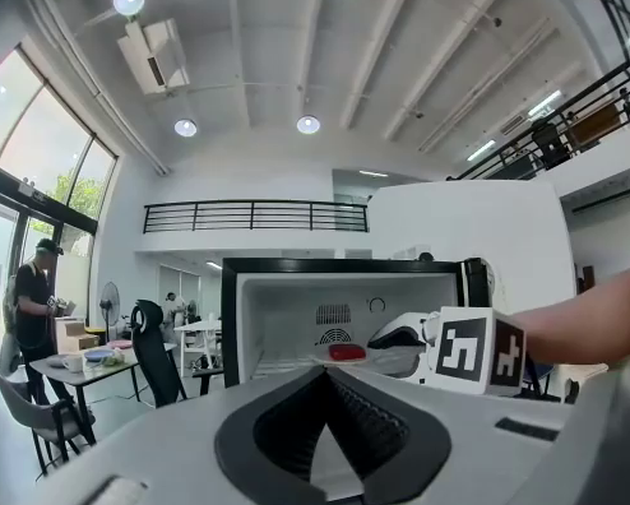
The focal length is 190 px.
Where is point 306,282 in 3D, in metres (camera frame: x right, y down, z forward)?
(-0.013, 0.047, 0.301)

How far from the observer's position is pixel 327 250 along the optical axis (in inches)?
190.52

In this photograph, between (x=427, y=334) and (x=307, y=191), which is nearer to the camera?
(x=427, y=334)

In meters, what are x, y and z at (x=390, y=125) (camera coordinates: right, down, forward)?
(2.112, -3.722, 4.871)

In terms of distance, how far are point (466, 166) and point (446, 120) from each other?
189.9cm

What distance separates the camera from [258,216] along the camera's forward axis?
15.311 feet

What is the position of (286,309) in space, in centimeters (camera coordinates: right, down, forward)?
(-7.0, 13.5, 44.6)

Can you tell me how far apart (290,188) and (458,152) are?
545.9 centimetres

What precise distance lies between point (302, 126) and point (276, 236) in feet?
8.736

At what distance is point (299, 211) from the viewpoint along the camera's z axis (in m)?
4.848

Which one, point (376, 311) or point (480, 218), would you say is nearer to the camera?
point (376, 311)

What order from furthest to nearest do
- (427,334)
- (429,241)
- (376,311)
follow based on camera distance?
(429,241) > (376,311) > (427,334)

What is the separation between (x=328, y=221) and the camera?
4954 millimetres

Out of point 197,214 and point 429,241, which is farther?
point 197,214

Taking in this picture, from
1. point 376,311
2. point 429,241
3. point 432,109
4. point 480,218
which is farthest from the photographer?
point 432,109

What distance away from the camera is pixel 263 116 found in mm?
4493

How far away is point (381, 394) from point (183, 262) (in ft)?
20.467

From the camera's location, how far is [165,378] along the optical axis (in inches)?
31.15

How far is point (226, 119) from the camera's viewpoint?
4322 mm

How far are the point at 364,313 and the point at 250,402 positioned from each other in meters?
0.447

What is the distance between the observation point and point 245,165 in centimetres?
478.5

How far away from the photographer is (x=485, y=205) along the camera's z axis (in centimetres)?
199.4

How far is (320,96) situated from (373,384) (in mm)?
5636
